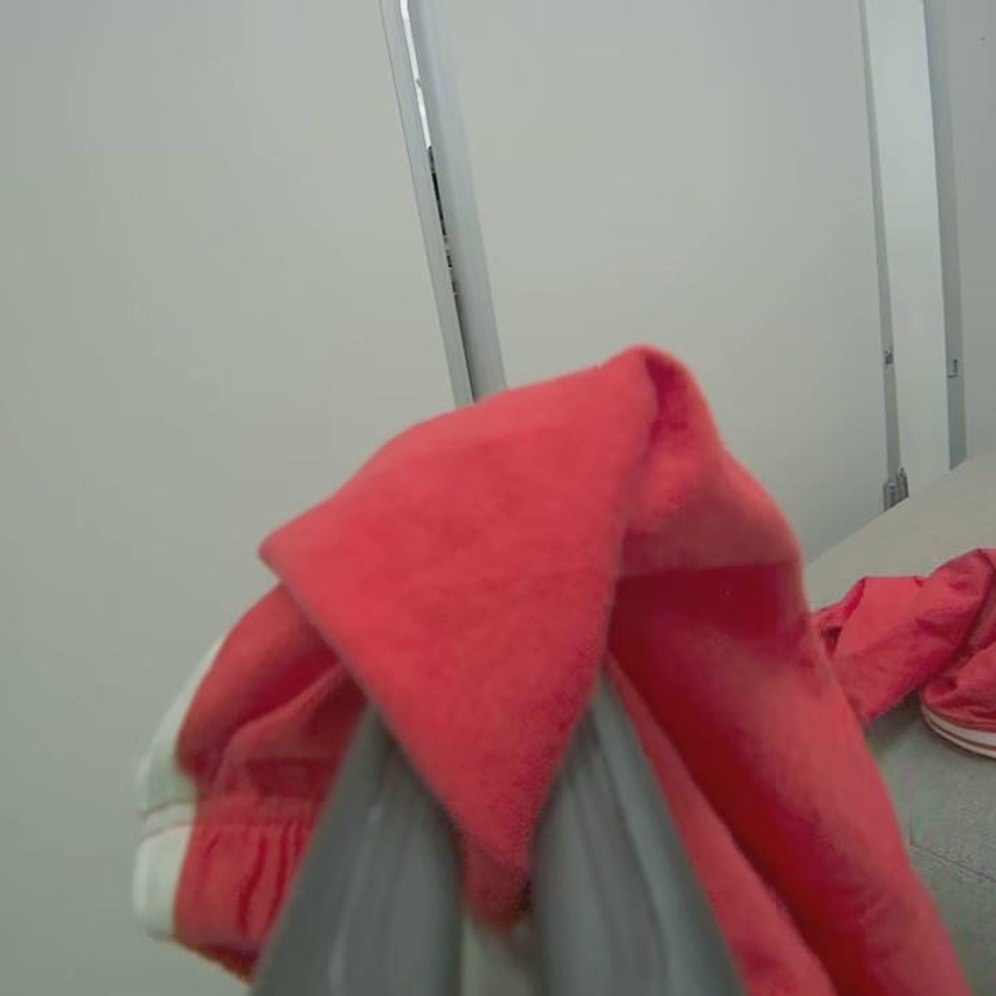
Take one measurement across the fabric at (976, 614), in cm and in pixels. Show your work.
Actual size ≈ 13.2 cm
Endpoints: (942, 736), (995, 548)
Size in pixels = √((995 − 942)² + (736 − 548)²) = 195 px
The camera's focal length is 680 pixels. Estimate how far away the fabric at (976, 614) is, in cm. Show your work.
Distance from the camera = focal length × actual size / size in pixels = 680 × 13.2 / 195 = 46.0 cm
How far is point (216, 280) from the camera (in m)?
0.599
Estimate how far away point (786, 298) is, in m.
1.168
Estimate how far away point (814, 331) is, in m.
1.241
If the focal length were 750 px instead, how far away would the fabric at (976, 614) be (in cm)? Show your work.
Distance from the camera = focal length × actual size / size in pixels = 750 × 13.2 / 195 = 50.8 cm
